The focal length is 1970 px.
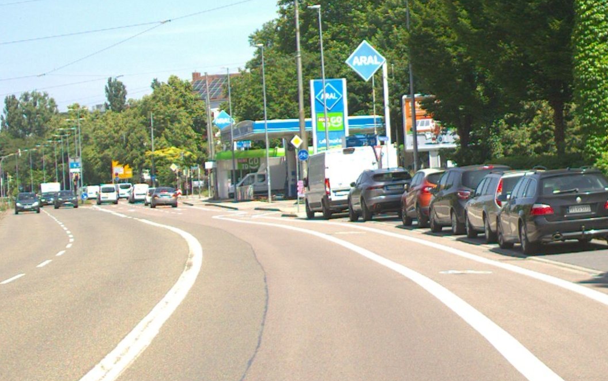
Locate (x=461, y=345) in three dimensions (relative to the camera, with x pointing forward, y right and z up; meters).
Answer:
(17.18, 1.37, -1.34)

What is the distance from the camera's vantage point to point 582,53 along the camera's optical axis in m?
49.7

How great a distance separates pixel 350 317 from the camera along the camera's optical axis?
20.1 meters

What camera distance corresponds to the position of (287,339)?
17.9m

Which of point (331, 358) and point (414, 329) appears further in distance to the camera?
point (414, 329)

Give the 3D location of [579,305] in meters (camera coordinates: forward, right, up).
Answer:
(21.89, 3.06, -1.26)

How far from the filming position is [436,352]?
16.6 meters

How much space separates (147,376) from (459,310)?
22.5 feet

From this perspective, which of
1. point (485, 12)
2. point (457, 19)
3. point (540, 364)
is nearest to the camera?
point (540, 364)

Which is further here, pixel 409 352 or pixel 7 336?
pixel 7 336

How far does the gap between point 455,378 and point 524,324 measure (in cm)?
480

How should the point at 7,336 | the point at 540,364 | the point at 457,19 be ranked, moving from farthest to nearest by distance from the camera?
the point at 457,19 → the point at 7,336 → the point at 540,364

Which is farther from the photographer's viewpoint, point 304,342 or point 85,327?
point 85,327

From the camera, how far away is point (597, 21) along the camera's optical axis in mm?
48791

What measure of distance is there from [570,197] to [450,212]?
48.6 feet

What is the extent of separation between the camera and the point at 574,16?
49.9m

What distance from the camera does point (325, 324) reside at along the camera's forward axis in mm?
19307

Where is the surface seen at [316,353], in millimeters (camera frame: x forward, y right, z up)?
(16559, 100, -1352)

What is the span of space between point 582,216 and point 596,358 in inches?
747

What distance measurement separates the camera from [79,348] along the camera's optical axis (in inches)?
707

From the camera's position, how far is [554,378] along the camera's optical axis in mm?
14594

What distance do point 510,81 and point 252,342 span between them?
49.5 metres

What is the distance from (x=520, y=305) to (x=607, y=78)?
27.6 metres
